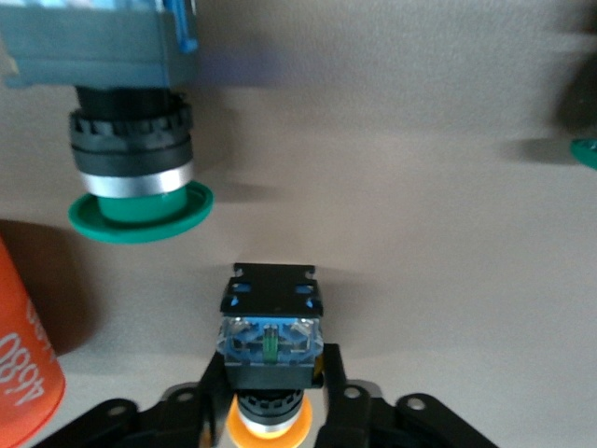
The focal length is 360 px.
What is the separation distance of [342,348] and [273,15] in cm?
13.9

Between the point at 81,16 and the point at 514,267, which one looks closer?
the point at 81,16

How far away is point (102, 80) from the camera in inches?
3.08

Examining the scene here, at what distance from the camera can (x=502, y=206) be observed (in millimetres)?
131

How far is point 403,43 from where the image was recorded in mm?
101

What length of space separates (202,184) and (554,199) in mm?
126

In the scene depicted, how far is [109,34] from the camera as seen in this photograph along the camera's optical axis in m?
0.073

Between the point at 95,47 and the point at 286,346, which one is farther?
the point at 286,346

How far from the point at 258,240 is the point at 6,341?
3.64 inches

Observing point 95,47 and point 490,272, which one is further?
point 490,272

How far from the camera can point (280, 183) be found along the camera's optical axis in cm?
12.3

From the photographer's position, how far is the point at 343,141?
116mm

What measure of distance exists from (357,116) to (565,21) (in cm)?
6.1

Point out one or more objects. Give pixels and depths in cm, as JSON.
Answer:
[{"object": "green-capped button", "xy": [131, 160], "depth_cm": 8.7}, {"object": "held button", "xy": [270, 327], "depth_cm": 12.8}]

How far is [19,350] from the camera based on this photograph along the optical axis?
0.128 m

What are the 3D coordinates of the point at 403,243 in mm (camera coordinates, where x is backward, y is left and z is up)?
(-139, -39, -6)

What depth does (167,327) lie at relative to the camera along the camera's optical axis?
0.159 m

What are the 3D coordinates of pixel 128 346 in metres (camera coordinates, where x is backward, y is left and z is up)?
(-0.166, 0.080, -0.055)
